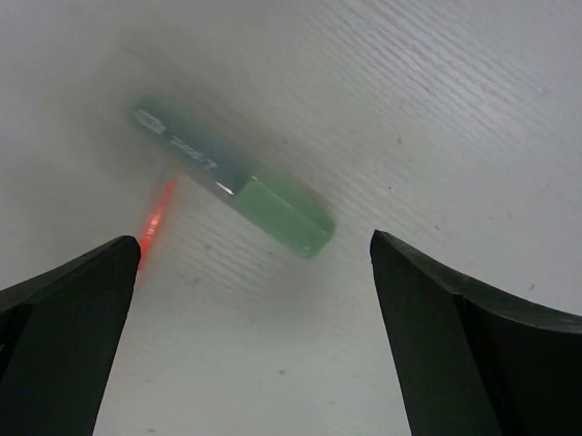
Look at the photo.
the green-capped marker seen at (271,200) - width:
2 centimetres.
the green-capped marker seen at (271,200) camera range:
18 centimetres.
the green-capped marker seen at (271,200) measured length:
10 centimetres.
